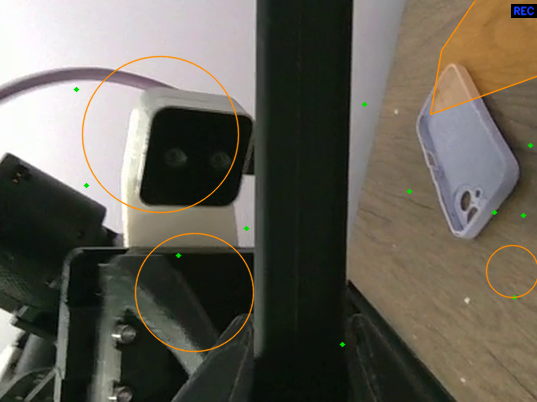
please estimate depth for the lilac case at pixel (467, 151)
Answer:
It's roughly 40.3 cm from the lens.
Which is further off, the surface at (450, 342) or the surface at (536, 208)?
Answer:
The surface at (450, 342) is farther.
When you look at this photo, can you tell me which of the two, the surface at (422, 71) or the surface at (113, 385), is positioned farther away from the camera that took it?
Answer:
The surface at (422, 71) is the more distant one.
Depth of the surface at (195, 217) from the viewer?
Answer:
It's roughly 21.6 cm from the lens.
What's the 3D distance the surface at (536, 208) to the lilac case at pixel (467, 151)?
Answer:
9.3 cm or so.
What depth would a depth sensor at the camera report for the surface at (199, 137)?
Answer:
20.3 cm from the camera.
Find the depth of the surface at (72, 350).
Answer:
About 19.6 cm.
